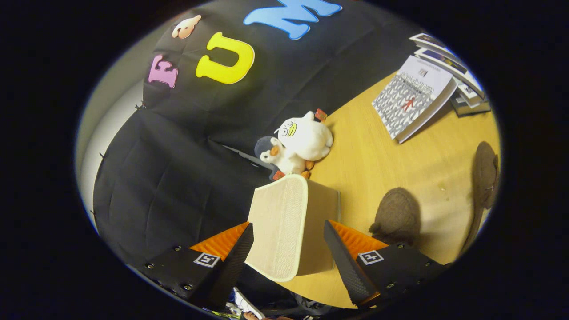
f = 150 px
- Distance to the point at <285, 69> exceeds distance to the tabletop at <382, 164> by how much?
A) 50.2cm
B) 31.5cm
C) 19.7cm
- C
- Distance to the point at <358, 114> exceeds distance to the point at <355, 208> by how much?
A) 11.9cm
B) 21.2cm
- A
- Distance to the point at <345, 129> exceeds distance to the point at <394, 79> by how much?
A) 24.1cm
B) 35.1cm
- A
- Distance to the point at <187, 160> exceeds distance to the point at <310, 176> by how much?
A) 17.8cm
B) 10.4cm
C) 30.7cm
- C
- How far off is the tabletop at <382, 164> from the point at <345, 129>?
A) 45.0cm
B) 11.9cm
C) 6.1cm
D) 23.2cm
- D
